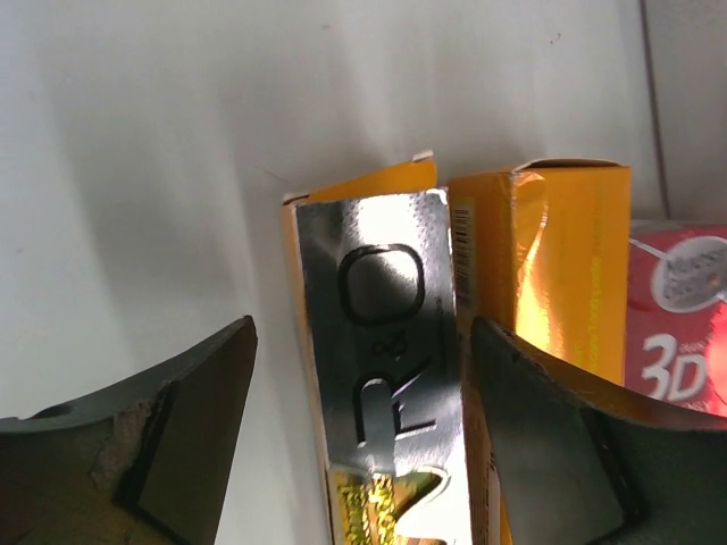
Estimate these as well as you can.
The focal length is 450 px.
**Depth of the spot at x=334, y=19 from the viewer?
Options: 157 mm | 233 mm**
157 mm

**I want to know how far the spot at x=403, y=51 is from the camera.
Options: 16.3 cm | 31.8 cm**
16.3 cm

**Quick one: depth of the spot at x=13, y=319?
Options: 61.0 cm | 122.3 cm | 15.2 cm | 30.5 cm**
15.2 cm

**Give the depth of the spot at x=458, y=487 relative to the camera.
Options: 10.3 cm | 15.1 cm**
15.1 cm

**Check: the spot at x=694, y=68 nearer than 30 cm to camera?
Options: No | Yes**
Yes

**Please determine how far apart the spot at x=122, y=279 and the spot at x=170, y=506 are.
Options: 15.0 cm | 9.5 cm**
9.5 cm

